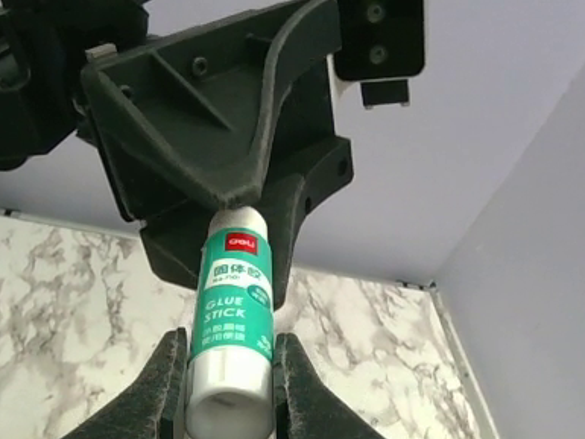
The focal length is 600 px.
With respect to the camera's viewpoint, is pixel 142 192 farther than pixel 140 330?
No

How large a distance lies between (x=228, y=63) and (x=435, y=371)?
27.62 inches

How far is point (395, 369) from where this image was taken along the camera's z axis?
0.80 m

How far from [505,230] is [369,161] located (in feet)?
0.73

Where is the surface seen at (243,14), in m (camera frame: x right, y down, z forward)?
(-0.018, -0.076, 0.227)

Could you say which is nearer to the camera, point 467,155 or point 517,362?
point 517,362

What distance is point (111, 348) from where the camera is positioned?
66.8 cm

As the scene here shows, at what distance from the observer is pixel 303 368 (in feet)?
0.37

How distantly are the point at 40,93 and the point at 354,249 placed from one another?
2.297 feet

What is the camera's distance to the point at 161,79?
0.20 meters

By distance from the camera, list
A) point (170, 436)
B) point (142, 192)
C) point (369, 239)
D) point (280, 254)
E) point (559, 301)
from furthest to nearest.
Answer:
point (369, 239) → point (559, 301) → point (142, 192) → point (280, 254) → point (170, 436)

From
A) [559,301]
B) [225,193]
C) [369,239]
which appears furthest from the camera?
[369,239]

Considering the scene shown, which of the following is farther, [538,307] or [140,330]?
[538,307]

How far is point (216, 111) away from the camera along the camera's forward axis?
7.38 inches

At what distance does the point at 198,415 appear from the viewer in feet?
0.30

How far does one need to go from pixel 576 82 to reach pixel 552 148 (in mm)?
86

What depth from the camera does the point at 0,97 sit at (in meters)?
0.29

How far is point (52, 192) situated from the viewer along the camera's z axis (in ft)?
2.66

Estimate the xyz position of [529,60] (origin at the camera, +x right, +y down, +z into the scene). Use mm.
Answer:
(296, -199, 775)

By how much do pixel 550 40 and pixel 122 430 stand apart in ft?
2.62

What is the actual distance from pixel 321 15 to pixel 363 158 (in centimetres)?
61.3

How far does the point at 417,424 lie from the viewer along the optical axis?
2.440ft

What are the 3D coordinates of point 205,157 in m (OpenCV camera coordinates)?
(-0.024, -0.017, 0.169)
